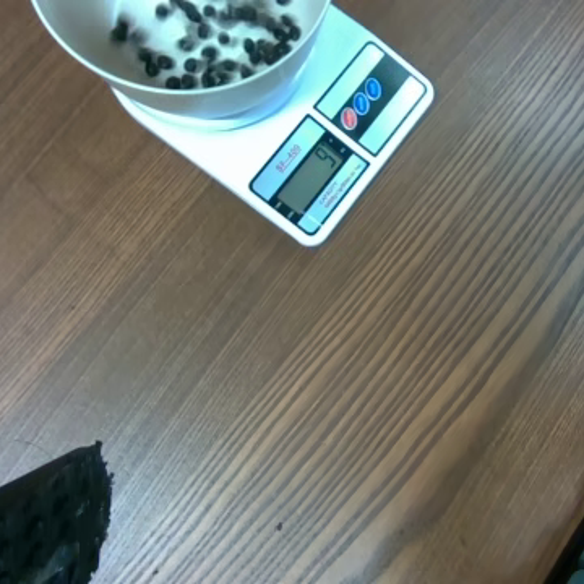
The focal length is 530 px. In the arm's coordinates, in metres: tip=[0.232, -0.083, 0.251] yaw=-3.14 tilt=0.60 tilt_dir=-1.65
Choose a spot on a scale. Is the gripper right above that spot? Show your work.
Scale: at (300, 151)
Spot straight below the gripper: (338, 397)
Error right in the picture ~ -0.030 m
Error up in the picture ~ 0.166 m
Picture right, in the arm's axes = (cos(yaw), sin(yaw)) = (cos(-3.14), sin(-3.14)) = (-1.000, -0.002)
Picture up, in the arm's axes = (-sin(yaw), cos(yaw)) = (0.002, -1.000)
Move = error right * picture right + error up * picture up = -0.030 * (-1.000, -0.002) + 0.166 * (0.002, -1.000) = (0.030, -0.166) m
Target = tip + move = (0.232, -0.083) + (0.030, -0.166) = (0.262, -0.249) m
Length of the move = sqrt(0.030**2 + (-0.166)**2) = 0.169 m
Lined up (within 0.02 m)? 0.169 >= 0.02, so no
